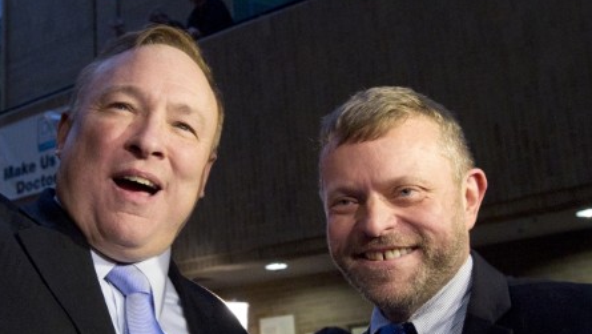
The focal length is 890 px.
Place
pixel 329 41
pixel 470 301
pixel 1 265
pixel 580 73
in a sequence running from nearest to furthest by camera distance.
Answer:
pixel 1 265, pixel 470 301, pixel 580 73, pixel 329 41

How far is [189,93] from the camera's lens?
5.13 ft

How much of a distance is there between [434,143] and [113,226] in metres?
0.71

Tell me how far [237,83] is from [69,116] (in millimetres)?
6333

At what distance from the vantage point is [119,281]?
1.41 meters

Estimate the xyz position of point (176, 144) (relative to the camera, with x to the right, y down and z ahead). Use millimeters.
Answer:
(-205, -39, 1520)

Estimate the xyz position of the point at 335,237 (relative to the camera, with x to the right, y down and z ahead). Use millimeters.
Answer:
(77, 141, 1827)

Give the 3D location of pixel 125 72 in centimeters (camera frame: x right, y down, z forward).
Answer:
(-30, -17, 154)

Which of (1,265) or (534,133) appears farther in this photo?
(534,133)

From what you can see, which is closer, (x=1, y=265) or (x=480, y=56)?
(x=1, y=265)

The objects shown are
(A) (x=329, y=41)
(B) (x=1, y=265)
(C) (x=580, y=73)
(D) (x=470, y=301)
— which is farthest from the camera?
(A) (x=329, y=41)

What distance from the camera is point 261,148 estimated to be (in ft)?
24.9

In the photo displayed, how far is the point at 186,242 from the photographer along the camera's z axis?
8.06 meters

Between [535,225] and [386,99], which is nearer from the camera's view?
[386,99]

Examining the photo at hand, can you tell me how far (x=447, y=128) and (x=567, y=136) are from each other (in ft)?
14.7

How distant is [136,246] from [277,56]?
20.8 feet

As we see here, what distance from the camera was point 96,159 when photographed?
58.0 inches

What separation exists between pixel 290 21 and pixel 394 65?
3.77ft

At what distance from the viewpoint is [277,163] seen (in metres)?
7.47

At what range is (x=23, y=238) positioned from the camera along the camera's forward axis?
1.26 metres

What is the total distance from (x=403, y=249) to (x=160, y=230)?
53 centimetres

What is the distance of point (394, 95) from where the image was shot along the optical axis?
1.87 meters

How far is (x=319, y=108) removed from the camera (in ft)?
23.8
